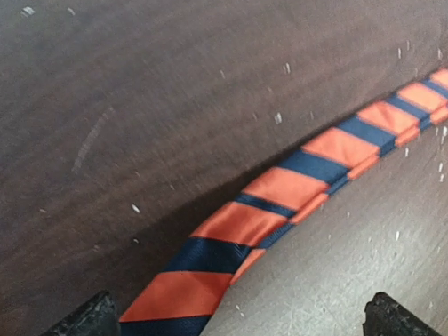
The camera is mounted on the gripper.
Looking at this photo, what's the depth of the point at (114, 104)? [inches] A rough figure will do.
8 in.
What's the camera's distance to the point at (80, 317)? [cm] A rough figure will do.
Roughly 8 cm.
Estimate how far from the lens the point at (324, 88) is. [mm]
Looks like 231 mm.
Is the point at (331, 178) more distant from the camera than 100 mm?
Yes.
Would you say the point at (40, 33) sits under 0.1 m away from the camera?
No.
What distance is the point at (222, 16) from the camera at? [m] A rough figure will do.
I'd estimate 0.24 m.
